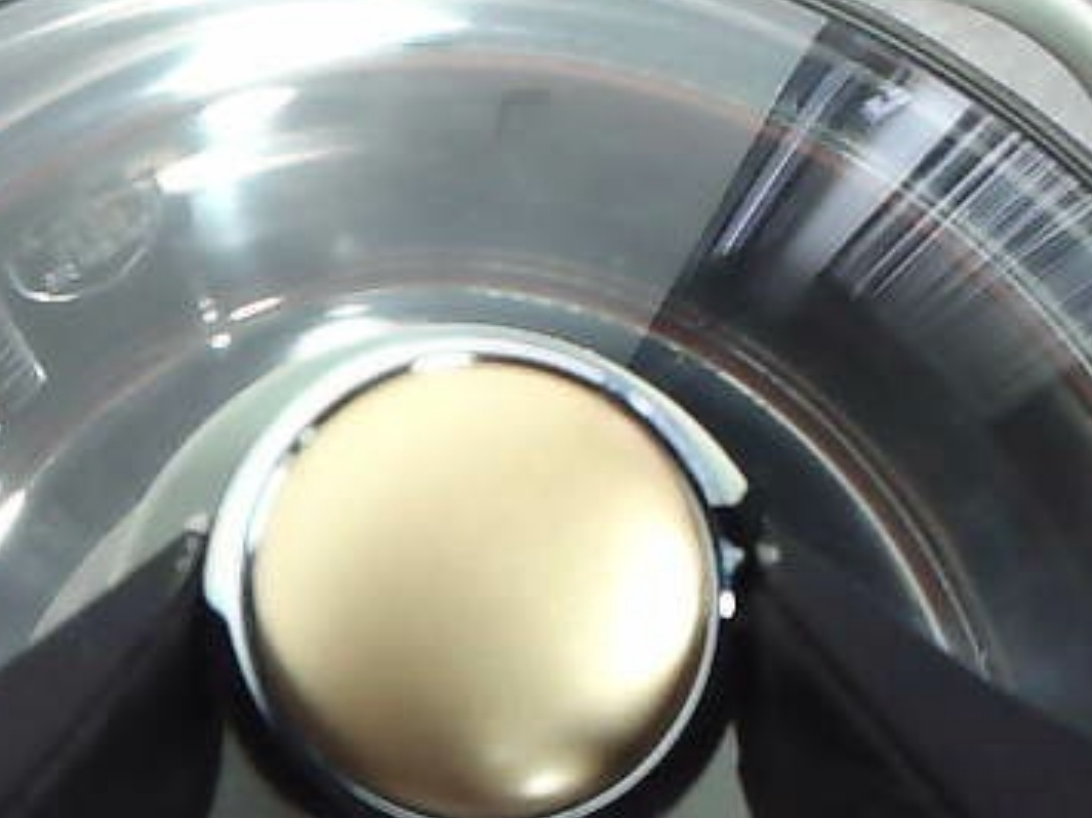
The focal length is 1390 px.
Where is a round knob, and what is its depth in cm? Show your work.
Pixel: (484, 545)
Opposite edges: (253, 593), (712, 593)
Apparent size = 712 − 253 = 459 px
Physical size ≈ 3.5 cm
Depth = focal length × physical size / apparent size = 1390 × 3.5 / 459 = 10.6 cm
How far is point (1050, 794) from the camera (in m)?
0.082
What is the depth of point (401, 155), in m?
0.207
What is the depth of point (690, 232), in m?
0.216
